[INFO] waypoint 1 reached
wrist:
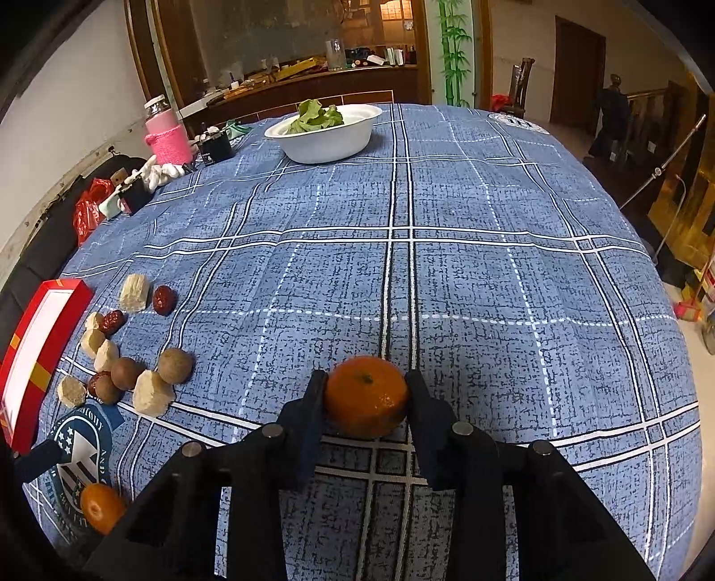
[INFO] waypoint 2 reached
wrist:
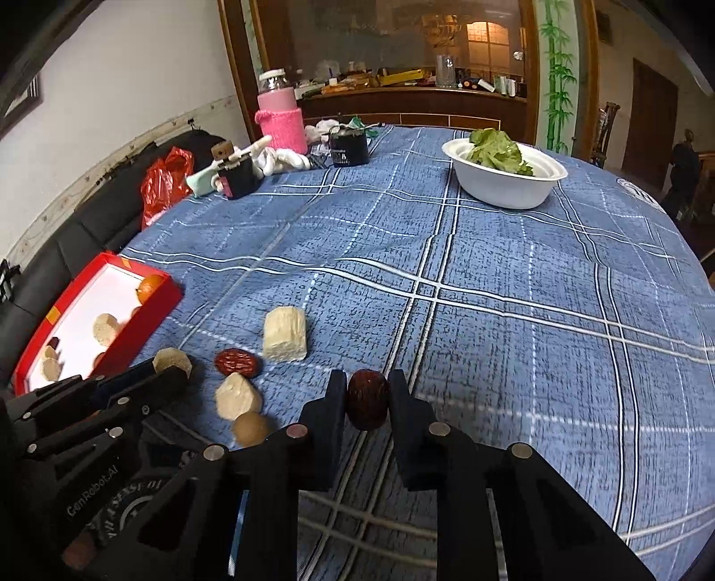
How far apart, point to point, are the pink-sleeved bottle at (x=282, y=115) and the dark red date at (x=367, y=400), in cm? 47.9 cm
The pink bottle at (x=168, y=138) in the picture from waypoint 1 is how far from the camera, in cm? 36.4 cm
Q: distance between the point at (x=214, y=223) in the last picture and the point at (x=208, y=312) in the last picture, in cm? 17.8 cm
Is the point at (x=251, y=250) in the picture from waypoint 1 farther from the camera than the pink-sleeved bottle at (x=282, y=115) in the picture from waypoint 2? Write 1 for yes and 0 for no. 0
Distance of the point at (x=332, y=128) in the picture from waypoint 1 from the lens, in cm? 24.1 cm
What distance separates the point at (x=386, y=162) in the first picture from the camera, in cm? 28.5 cm
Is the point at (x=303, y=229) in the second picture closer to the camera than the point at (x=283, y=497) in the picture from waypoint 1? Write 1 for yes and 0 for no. 0
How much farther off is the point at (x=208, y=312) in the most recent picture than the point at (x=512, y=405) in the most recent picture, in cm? 7.3 cm
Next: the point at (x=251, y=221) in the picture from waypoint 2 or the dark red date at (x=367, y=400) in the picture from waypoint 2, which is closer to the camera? the dark red date at (x=367, y=400) in the picture from waypoint 2
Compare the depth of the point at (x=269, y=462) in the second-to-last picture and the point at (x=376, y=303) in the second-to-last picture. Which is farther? the point at (x=376, y=303) in the second-to-last picture
